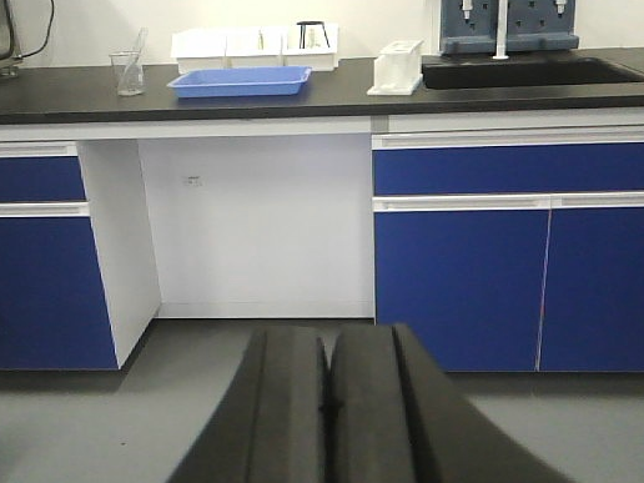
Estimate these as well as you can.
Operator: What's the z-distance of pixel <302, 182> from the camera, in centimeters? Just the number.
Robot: 172.6
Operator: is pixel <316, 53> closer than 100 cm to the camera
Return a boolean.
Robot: False
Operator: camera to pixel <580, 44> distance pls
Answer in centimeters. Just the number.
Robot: 185.1
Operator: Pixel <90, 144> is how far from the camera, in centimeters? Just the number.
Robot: 143.2
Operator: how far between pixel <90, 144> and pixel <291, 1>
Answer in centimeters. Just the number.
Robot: 80.7
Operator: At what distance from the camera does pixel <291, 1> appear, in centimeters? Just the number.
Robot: 187.4
